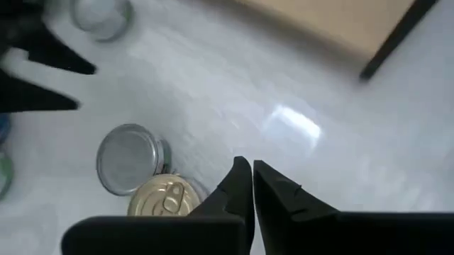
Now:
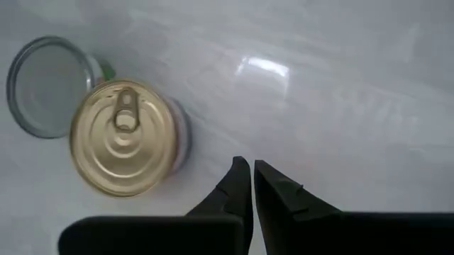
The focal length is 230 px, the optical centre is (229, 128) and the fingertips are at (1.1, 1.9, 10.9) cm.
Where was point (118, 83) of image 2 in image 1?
[172, 178]
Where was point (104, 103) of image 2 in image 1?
[160, 188]
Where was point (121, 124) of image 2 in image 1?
[167, 205]
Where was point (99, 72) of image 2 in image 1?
[162, 156]
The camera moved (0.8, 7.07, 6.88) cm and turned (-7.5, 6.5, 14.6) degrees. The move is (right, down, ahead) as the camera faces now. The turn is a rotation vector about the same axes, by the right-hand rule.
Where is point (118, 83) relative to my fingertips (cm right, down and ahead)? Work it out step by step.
Same point in image 1: (172, 178)
Lens distortion: small
With the camera's turn undone = (172, 178) rotated by (7.5, -6.5, -14.6) degrees = (156, 165)
Parallax in y = 165 - 83 = 82 px
Pixels from centre = 165 - 128 = 37 px
Depth = (focal length × move down - pixels from centre × move ahead) / parallax = (230 × 7.07 - 37 × 6.88) / 82 = (1626.1 - 254.56) / 82 = 1371.54 / 82 = 16.7 cm
Right of the camera = (x - centre x) × depth / focal length = (118 - 229) × 16.7 / 230 = -8.1 cm
Down from the camera = (y - centre y) × depth / focal length = (83 - 128) × 16.7 / 230 = -3.3 cm
From the fingertips = (right, down, depth) - fingertips = (-8.1, -3.3, 16.7) - (1.1, 1.9, 10.9) = (-9.2, -5.2, 5.8) cm
Would the fingertips close on that exact spot? no
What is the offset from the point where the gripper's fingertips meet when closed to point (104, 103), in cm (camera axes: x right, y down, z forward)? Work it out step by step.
Same point in image 1: (160, 188)
Lens distortion: small
With the camera's turn undone = (160, 188) rotated by (7.5, -6.5, -14.6) degrees = (147, 177)
Parallax in y = 177 - 103 = 74 px
Pixels from centre = 177 - 128 = 49 px
Depth = (focal length × move down - pixels from centre × move ahead) / parallax = (230 × 7.07 - 49 × 6.88) / 74 = (1626.1 - 337.12) / 74 = 1288.98 / 74 = 17.4 cm
Right of the camera = (x - centre x) × depth / focal length = (104 - 229) × 17.4 / 230 = -9.5 cm
Down from the camera = (y - centre y) × depth / focal length = (103 - 128) × 17.4 / 230 = -1.9 cm
From the fingertips = (right, down, depth) - fingertips = (-9.5, -1.9, 17.4) - (1.1, 1.9, 10.9) = (-10.6, -3.8, 6.5) cm
Would the fingertips close on that exact spot? no
